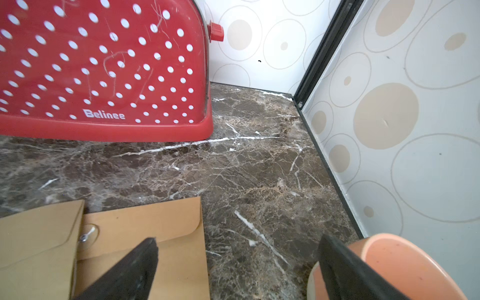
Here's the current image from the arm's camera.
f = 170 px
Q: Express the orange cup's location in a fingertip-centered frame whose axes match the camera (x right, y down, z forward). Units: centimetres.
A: (13.7, 4.1, 4.3)
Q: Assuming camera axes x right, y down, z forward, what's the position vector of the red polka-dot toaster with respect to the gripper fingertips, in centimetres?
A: (-14.5, -12.6, 8.3)
